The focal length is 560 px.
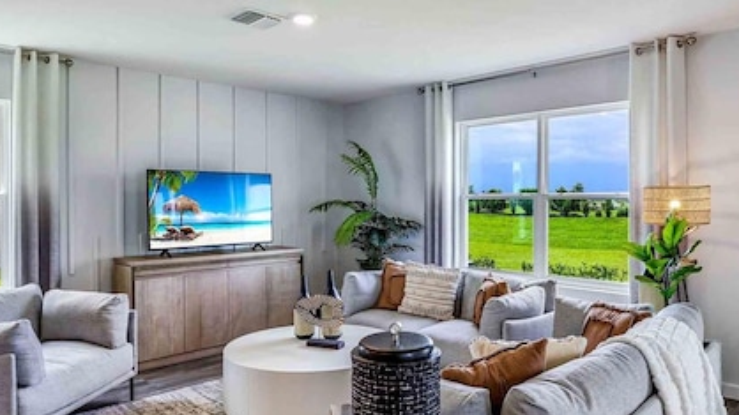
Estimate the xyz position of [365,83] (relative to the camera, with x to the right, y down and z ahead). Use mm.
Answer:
(-33, -1195, 5391)

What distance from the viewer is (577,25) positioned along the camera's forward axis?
3512 millimetres

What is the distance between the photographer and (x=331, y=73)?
4.95 m

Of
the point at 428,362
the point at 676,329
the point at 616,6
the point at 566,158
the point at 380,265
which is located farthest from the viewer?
the point at 380,265

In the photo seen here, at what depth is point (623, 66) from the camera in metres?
4.13

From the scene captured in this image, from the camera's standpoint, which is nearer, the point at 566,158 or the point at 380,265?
the point at 566,158

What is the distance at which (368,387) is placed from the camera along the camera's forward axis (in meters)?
1.34

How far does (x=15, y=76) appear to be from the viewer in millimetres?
4289

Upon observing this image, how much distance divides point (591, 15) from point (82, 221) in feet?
13.7

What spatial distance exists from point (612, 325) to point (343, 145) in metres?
4.37

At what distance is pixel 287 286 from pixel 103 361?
2152mm

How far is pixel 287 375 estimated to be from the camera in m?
3.08

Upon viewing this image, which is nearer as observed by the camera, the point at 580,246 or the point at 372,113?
the point at 580,246

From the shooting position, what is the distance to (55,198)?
4.46 meters

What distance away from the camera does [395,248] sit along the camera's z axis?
576 cm

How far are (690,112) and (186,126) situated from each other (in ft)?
13.9

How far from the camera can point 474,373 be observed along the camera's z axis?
178cm

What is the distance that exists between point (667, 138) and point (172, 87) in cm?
418

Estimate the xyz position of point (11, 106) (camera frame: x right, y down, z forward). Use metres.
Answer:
(-2.69, -0.76, 4.37)

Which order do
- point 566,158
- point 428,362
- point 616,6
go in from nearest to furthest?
point 428,362, point 616,6, point 566,158

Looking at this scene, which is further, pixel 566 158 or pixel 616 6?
pixel 566 158

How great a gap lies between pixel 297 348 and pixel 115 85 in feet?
9.58

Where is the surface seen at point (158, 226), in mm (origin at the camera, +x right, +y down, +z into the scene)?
(-1794, 165, 4882)
